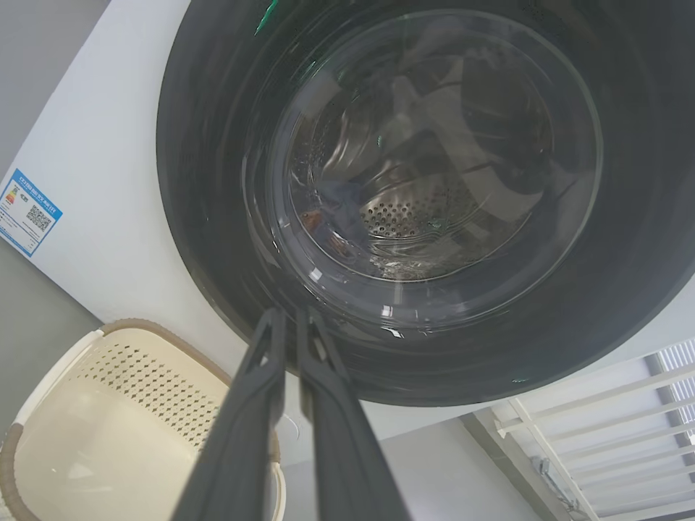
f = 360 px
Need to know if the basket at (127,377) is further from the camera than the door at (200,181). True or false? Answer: true
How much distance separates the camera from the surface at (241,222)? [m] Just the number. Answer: 0.380
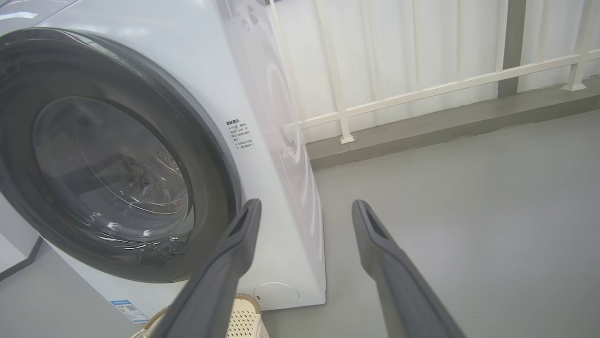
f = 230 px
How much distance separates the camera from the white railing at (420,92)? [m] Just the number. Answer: 1.214
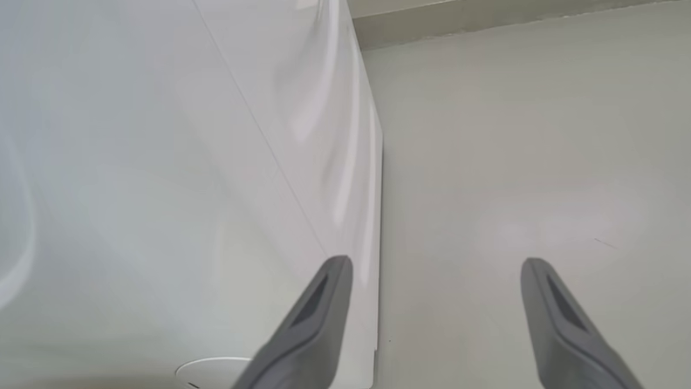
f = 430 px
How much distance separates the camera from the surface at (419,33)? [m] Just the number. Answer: 1.007
